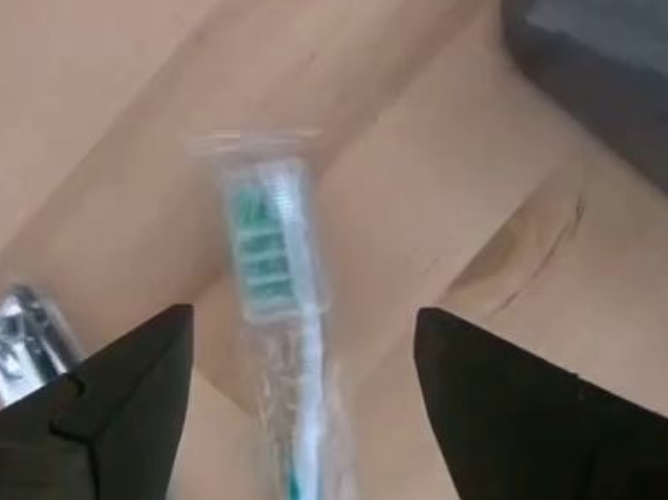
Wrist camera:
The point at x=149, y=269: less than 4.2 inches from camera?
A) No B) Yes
A) No
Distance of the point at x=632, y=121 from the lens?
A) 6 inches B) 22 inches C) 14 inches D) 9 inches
A) 6 inches
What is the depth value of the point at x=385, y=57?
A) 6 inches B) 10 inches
A) 6 inches
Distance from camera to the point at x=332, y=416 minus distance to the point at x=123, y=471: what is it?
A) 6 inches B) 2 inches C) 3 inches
C) 3 inches
